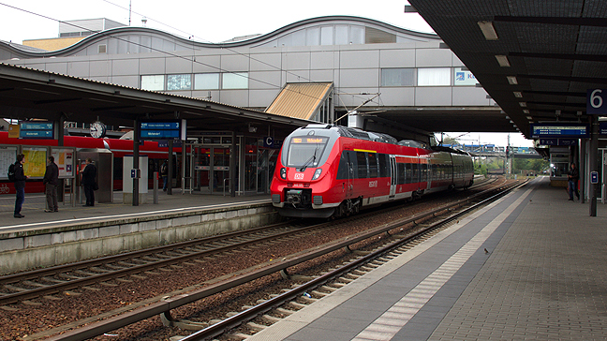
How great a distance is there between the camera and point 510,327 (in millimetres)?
6085

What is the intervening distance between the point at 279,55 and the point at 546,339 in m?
35.2

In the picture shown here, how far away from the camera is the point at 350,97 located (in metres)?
37.8

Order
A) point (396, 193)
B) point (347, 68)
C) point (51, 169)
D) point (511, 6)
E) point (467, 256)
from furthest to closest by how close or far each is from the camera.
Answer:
point (347, 68) → point (396, 193) → point (51, 169) → point (467, 256) → point (511, 6)

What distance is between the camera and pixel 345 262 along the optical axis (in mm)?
10814

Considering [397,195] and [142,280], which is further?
[397,195]

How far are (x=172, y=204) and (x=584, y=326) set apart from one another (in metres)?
15.0

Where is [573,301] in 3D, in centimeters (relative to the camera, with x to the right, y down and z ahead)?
(347, 168, 727)

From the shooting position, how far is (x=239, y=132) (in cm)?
2541

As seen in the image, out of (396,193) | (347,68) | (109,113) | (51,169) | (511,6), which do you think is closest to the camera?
(511,6)

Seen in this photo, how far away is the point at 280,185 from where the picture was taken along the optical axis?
17.3 metres

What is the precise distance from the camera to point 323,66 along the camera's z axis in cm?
3819

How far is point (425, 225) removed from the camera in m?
18.1

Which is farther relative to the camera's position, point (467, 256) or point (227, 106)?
point (227, 106)

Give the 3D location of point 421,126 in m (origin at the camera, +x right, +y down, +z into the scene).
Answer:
(10.29, -3.87, 49.32)

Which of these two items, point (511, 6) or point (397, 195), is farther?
point (397, 195)

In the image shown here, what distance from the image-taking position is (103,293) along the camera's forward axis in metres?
8.62

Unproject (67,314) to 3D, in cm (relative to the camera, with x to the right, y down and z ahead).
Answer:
(-305, 186, 750)

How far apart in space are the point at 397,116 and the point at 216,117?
2175cm

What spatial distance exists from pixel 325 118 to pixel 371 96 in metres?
3.30

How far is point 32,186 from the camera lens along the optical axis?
2482 centimetres

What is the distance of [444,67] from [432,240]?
24.1 meters

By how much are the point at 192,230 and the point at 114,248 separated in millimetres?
2704
